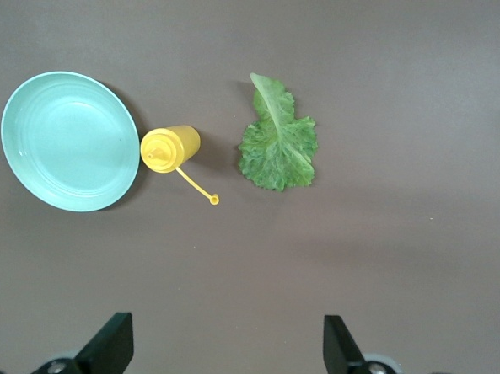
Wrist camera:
**Question:** To aim at the leaf at [277, 147], must I shift up or down in what my camera sees? Answer in a sentence.
**Answer:** In the wrist camera image, pointing straight at the leaf at [277, 147] requires the gripper to move up.

**Question:** How far should I advance the hand so its fingertips are level with the leaf at [277, 147]? A rough figure will do. Answer in a sentence.
**Answer:** Counting only the direction the gripper points, the leaf at [277, 147] is ahead of the jaw tips by 32 cm.

**Question:** Do I correct left or right to get aligned with the leaf at [277, 147]? Answer in a sentence.
**Answer:** With the gripper as reference, the leaf at [277, 147] sits to the right.

